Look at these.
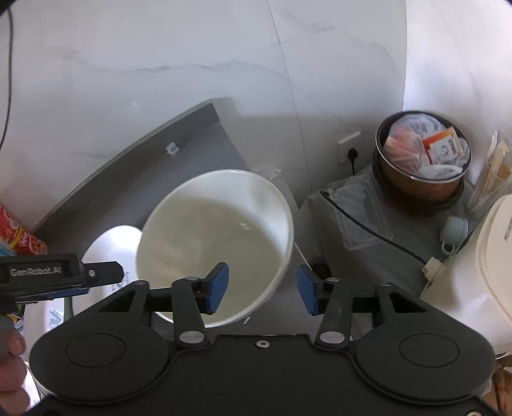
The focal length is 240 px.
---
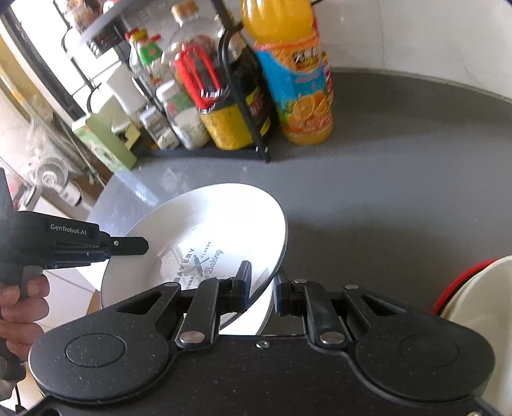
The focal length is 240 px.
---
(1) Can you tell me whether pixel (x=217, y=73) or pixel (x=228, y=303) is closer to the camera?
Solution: Pixel (x=228, y=303).
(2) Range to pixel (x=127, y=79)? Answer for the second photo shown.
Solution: 13.7 in.
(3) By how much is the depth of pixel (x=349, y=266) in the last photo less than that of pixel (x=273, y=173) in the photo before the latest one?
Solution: 13.2 in.
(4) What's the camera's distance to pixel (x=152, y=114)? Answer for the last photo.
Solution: 15.2 in.
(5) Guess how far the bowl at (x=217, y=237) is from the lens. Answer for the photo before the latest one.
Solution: 8.3 in.
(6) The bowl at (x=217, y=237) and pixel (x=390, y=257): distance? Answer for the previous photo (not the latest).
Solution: 15.0 in.
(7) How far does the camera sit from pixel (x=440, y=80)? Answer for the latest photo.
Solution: 11.4 in.
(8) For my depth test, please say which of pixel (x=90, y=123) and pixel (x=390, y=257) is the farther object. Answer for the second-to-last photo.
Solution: Pixel (x=390, y=257).
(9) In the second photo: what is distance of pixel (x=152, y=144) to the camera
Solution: 18.6 in.
